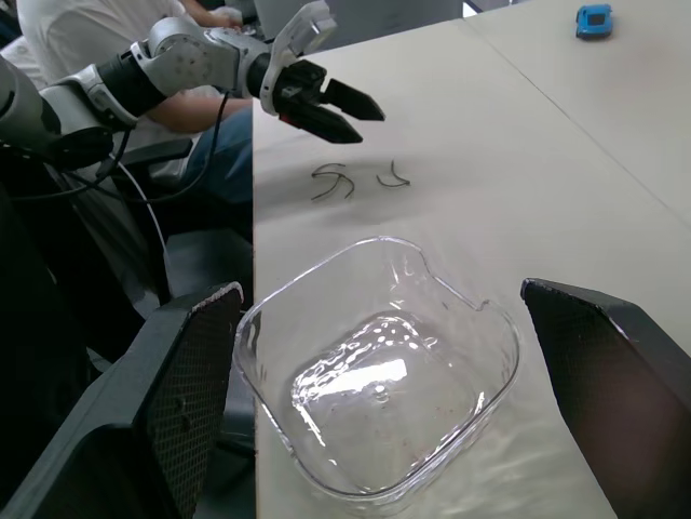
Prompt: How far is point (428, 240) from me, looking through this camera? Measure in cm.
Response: 40.5 cm, roughly.

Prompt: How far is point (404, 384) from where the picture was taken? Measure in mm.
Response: It's roughly 314 mm from the lens.

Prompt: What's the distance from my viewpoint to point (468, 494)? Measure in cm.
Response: Point (468, 494) sits about 25.8 cm away.

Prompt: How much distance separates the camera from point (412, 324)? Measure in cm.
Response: Roughly 34.5 cm.

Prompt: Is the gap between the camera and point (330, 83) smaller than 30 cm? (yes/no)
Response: no

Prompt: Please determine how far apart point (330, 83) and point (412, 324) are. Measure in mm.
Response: Approximately 280 mm.

